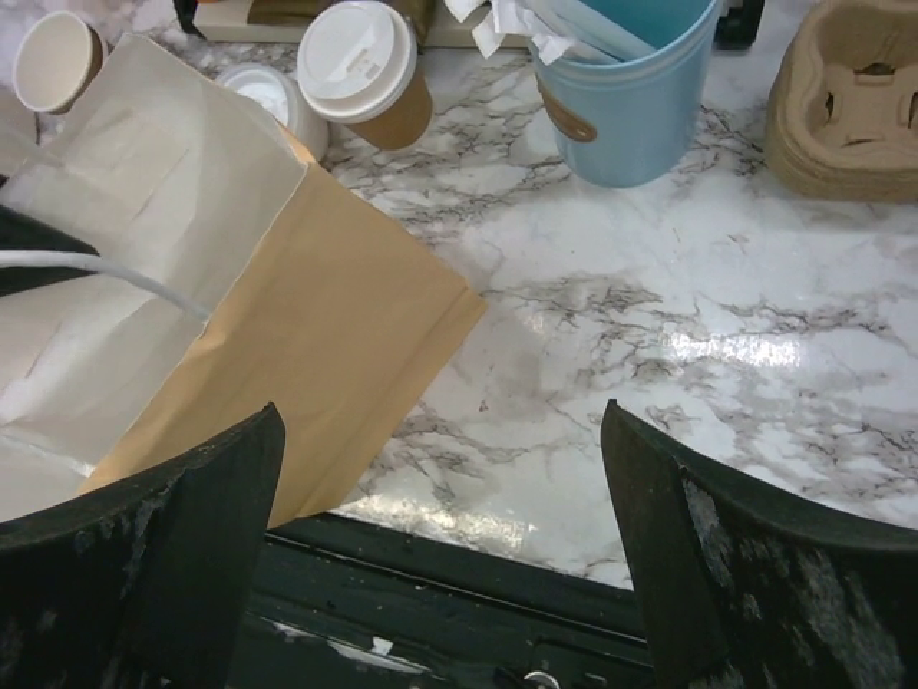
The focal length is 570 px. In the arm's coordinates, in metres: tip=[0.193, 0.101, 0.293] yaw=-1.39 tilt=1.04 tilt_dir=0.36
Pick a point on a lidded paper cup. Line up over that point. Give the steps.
Lidded paper cup: pixel (366, 65)
Where the gripper would land: (566, 425)
Offset right in the picture ≈ -0.114 m
Offset up in the picture ≈ 0.245 m
Picture right, in the arm's axes = (cos(yaw), sin(yaw)) = (cos(-1.39), sin(-1.39)) = (0.180, -0.984)
Picture up, in the arm's axes = (-sin(yaw), cos(yaw)) = (0.984, 0.180)
Move = offset right * picture right + offset up * picture up = -0.114 * (0.180, -0.984) + 0.245 * (0.984, 0.180) = (0.221, 0.156) m
Target = tip + move = (0.193, 0.101) + (0.221, 0.156) = (0.414, 0.257) m
Length of the move = sqrt(0.221^2 + 0.156^2) = 0.271 m
Lined up before moving (within 0.02 m)? 0.271 >= 0.02, so no
